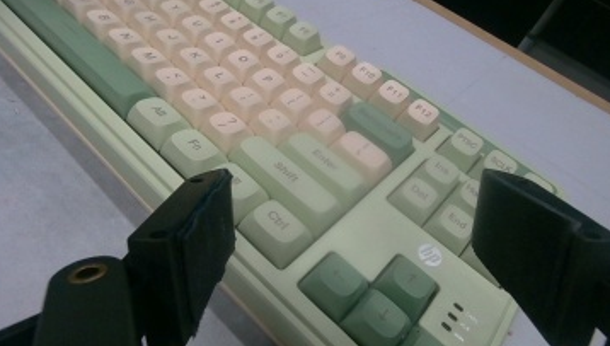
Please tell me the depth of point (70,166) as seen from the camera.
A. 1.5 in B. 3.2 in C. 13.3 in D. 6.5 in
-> D.
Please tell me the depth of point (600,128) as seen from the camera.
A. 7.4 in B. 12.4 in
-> B.
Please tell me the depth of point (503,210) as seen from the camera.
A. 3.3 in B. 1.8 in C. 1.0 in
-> A.
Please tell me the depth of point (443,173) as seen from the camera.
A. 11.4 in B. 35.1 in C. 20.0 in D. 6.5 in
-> D.
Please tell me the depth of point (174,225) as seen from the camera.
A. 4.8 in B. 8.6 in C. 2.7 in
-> C.
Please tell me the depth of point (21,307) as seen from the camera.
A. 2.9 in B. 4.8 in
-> B.
